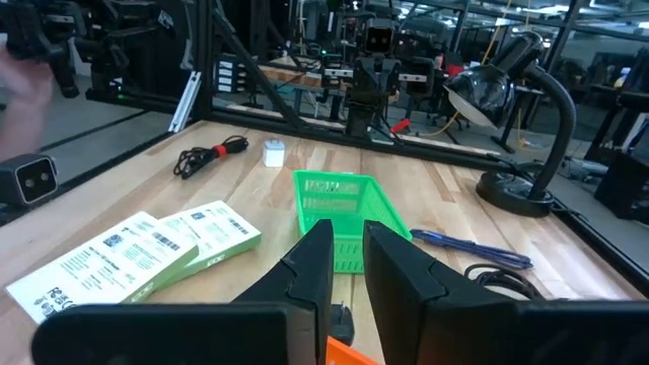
**I'd like the distance from the camera to the green bin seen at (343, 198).**
~459 mm.

**Gripper aimed at the green bin, within 50 mm? (yes/no)**
No.

